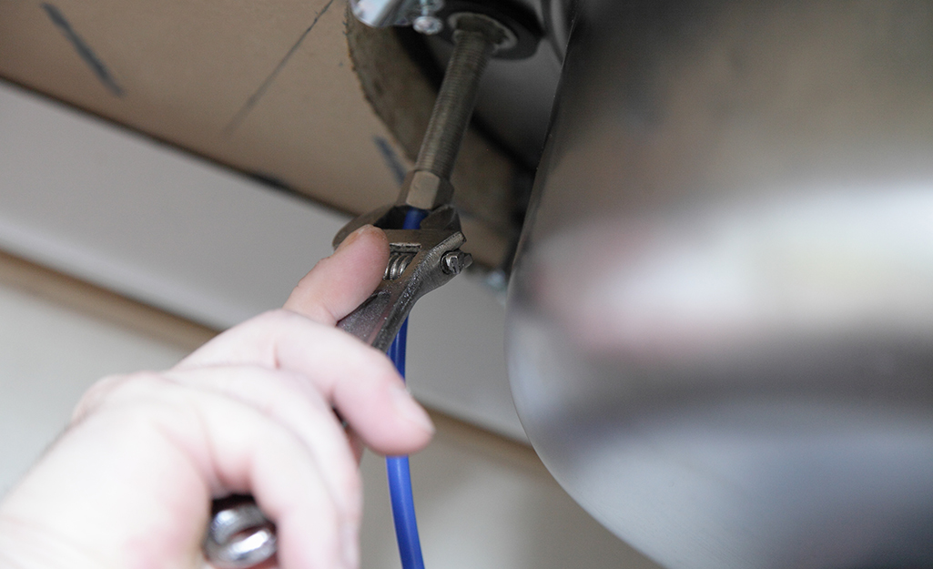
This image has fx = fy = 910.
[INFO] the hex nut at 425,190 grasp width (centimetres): 1.7
